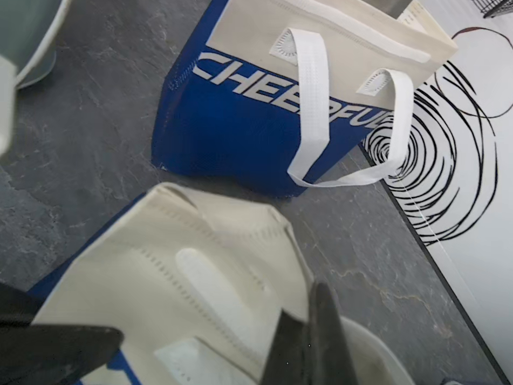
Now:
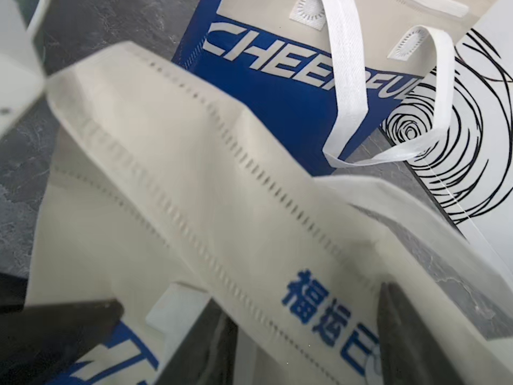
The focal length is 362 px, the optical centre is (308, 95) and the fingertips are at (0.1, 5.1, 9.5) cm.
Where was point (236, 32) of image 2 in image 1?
[222, 61]
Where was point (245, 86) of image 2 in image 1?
[228, 107]
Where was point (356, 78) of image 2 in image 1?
[319, 111]
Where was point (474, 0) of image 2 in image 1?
[436, 50]
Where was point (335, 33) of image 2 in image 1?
[304, 72]
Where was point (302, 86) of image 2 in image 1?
[280, 110]
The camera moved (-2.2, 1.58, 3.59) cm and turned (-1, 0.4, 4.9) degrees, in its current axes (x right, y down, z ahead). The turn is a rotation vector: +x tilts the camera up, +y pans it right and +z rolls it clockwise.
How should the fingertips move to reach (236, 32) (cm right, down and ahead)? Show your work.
Same point in image 1: (222, 61)
Lens distortion: small
With the camera's turn undone = (222, 61) rotated by (1, -0.4, -4.9) degrees = (216, 62)
Disparity in y = 62 - 32 = 30 px
Pixels from centre = 62 - 95 = -33 px
Depth = (focal length * move down - pixels from centre * move ahead) / disparity = (362 * 1.58 - (-33) * 3.59) / 30 = (571.96 - (-118.47)) / 30 = 690.43 / 30 = 23.0 cm
Right of the camera: about -4.5 cm
Down from the camera: about -3.7 cm
Offset = (right, down, depth) - fingertips = (-4.5, -3.7, 23.0) - (0.1, 5.1, 9.5) = (-4.6, -8.8, 13.5) cm
If I closed now, would that point be between the fingertips? no
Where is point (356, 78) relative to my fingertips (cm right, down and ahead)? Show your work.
Same point in image 1: (319, 111)
Lens distortion: small
With the camera's turn undone = (319, 111) rotated by (1, -0.4, -4.9) degrees = (318, 104)
Disparity in x = 318 - 356 = -38 px
Pixels from centre = 318 - 308 = 10 px
Depth = (focal length * move right - pixels from centre * move ahead) / disparity = (362 * (-2.2) - 10 * 3.59) / (-38) = (-796.4 - 35.9) / (-38) = -832.3 / (-38) = 21.9 cm
Right of the camera = (x - centre x) * depth / focal length = (356 - 308) * 21.9 / 362 = 2.9 cm
Down from the camera = (y - centre y) * depth / focal length = (78 - 95) * 21.9 / 362 = -1.0 cm
Offset = (right, down, depth) - fingertips = (2.9, -1.0, 21.9) - (0.1, 5.1, 9.5) = (2.8, -6.1, 12.4) cm
If I closed now, would that point be between the fingertips? no
